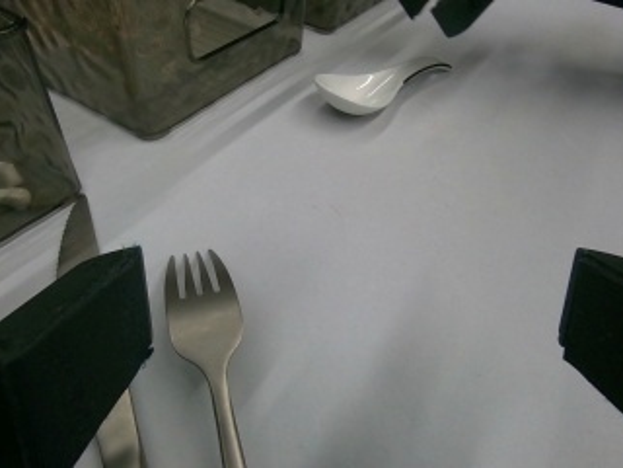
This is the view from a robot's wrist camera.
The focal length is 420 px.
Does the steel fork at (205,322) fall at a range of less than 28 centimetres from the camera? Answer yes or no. Yes.
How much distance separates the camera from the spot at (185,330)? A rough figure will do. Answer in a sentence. From the lens, the spot at (185,330) is about 14 centimetres away.
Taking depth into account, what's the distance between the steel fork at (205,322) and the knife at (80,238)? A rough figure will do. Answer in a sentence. The actual distance between the steel fork at (205,322) and the knife at (80,238) is close to 8 centimetres.
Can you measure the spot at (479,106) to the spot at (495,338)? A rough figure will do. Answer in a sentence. In the real scene, the spot at (479,106) and the spot at (495,338) are separated by 18 centimetres, point to point.
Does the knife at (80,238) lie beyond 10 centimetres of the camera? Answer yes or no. Yes.
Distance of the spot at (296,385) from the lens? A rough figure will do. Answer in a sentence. The distance from the camera to the spot at (296,385) is 15 centimetres.
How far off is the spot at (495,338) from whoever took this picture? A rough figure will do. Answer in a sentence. The spot at (495,338) has a depth from the camera of 17 centimetres.
